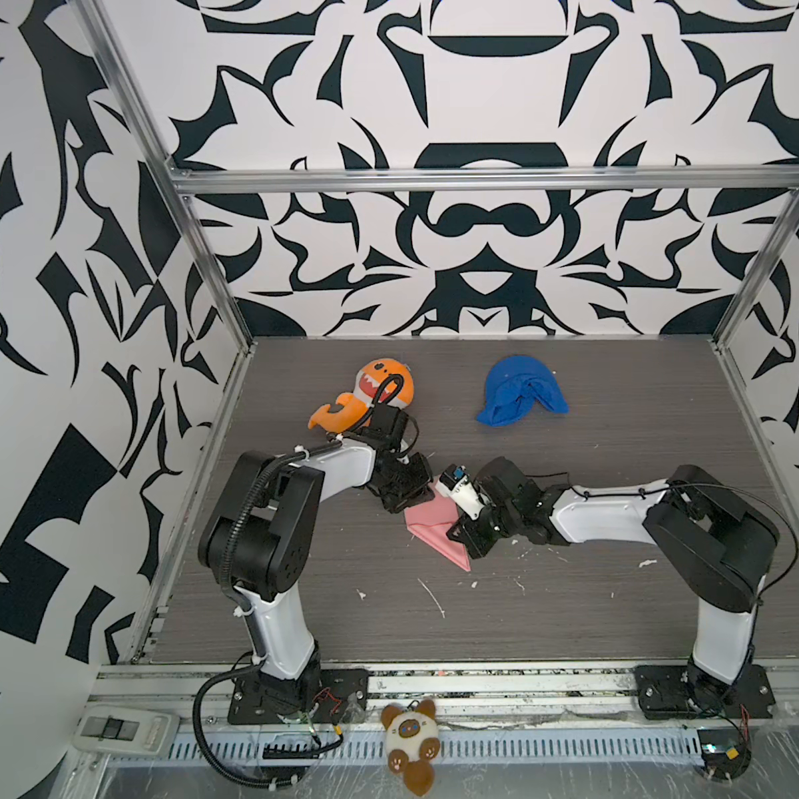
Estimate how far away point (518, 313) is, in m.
1.236
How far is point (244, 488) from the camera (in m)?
0.522
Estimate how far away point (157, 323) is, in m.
0.950
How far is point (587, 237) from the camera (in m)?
1.088
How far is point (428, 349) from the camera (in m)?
1.275
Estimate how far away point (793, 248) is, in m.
1.039
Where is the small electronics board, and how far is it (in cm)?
(727, 755), 71.3 cm
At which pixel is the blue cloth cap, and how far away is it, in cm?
(513, 386), 107.3 cm
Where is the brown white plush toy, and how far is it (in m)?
(413, 742), 0.693 m
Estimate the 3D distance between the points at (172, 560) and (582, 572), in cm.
75.3
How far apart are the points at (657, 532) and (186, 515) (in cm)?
89.9
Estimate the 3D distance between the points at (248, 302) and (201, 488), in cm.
44.2
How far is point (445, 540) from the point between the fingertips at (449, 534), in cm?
1.2
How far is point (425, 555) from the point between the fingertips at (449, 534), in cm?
5.4
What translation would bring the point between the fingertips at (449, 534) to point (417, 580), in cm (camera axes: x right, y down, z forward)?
-5.3, 6.8, -3.9
